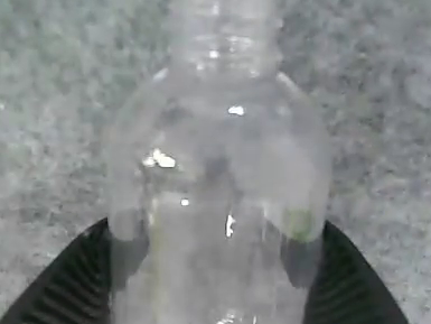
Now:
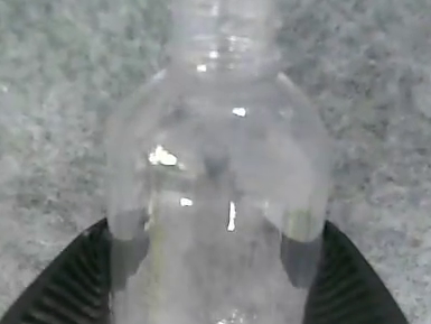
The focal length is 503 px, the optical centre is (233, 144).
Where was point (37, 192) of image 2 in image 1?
[39, 205]
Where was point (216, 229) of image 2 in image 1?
[216, 230]
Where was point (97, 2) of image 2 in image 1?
[85, 15]
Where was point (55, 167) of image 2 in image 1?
[55, 180]
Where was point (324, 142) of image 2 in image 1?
[320, 139]
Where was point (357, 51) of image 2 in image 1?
[347, 45]
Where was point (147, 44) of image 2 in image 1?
[136, 53]
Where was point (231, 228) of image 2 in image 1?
[229, 230]
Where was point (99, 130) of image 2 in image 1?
[95, 141]
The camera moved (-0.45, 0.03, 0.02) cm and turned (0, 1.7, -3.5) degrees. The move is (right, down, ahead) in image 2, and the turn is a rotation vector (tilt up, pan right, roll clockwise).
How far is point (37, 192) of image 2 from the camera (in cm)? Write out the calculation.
Same point in image 1: (39, 205)
Lens distortion: small
Without the rotation = (39, 205) rotated by (0, -1.7, 3.5) degrees = (18, 193)
Shift in x = 18 − 37 = -19 px
Pixels from centre = 18 − 233 = -215 px
Depth = (focal length × move right − pixels from centre × move ahead) / shift = (503 × (-0.45) − (-215) × 0.02) / (-19) = (-226.35 − (-4.3)) / (-19) = -222.05 / (-19) = 11.7 cm
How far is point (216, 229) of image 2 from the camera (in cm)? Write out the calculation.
Same point in image 1: (216, 230)
Lens distortion: small
Without the rotation = (216, 230) rotated by (0, -1.7, 3.5) degrees = (196, 228)
Shift in x = 196 − 216 = -20 px
Pixels from centre = 196 − 233 = -37 px
Depth = (focal length × move right − pixels from centre × move ahead) / shift = (503 × (-0.45) − (-37) × 0.02) / (-20) = (-226.35 − (-0.74)) / (-20) = -225.61 / (-20) = 11.3 cm
